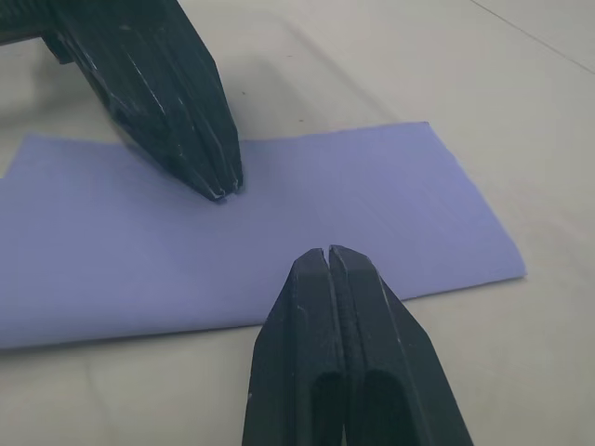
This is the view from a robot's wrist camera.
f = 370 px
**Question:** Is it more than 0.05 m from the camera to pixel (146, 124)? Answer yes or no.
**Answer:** Yes.

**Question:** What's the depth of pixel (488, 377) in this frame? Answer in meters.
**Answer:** 0.092 m.

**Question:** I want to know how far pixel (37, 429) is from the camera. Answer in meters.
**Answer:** 0.077 m.

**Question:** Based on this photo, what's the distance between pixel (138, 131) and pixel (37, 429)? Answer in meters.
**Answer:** 0.077 m.

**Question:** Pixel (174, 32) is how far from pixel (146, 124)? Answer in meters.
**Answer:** 0.030 m.

